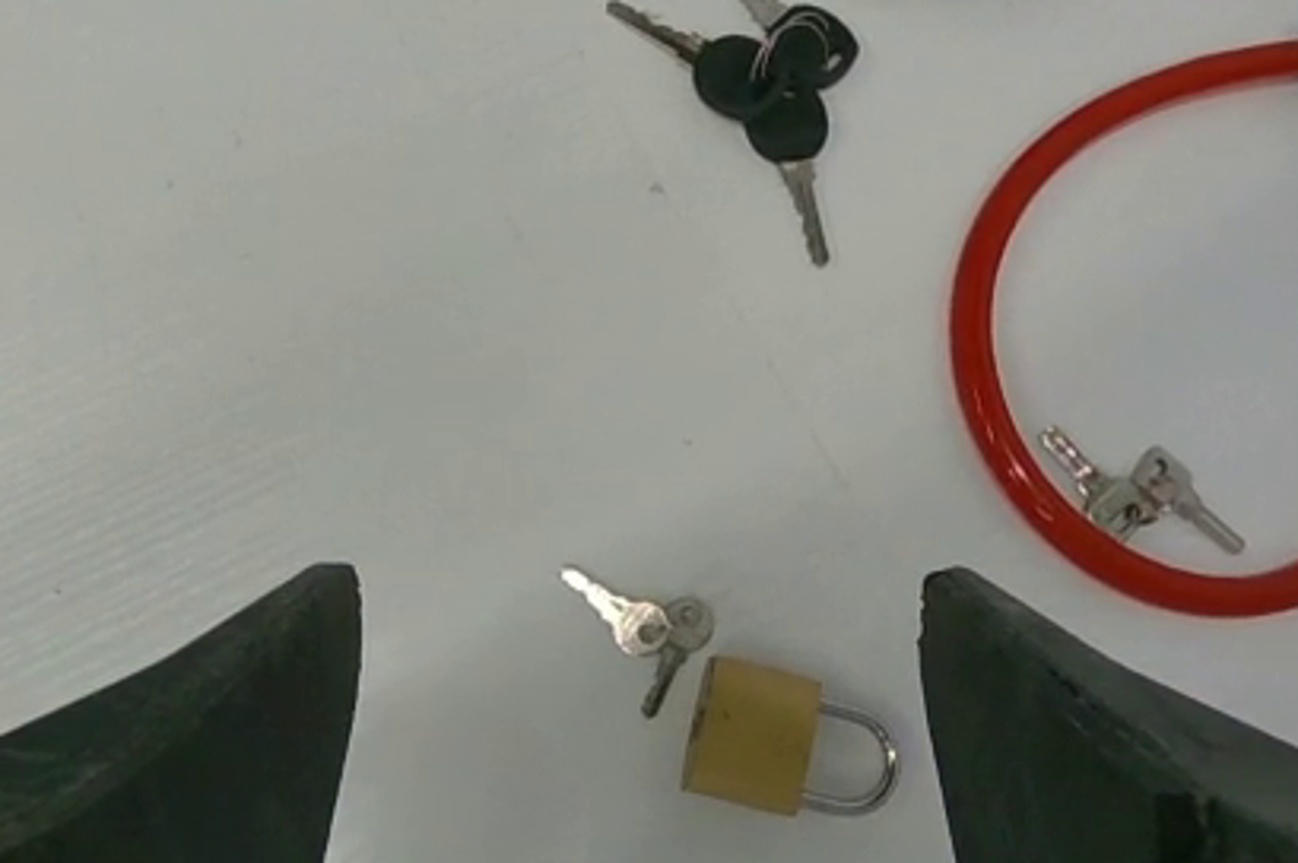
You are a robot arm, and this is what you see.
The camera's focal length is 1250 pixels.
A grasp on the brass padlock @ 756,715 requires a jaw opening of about 1.4 inches.
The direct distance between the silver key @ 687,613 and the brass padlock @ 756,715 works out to 1.4 inches.
